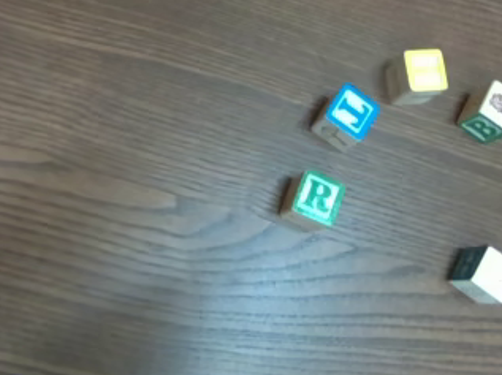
How wide is the blue-lettered cube at x=342, y=124, for grasping purposes? Answer: 33mm
Would you mind estimating how wide the yellow cube at x=417, y=70 is? Answer: 40mm
Estimate how far from the lens the blue-lettered cube at x=342, y=124 is. Answer: 344mm
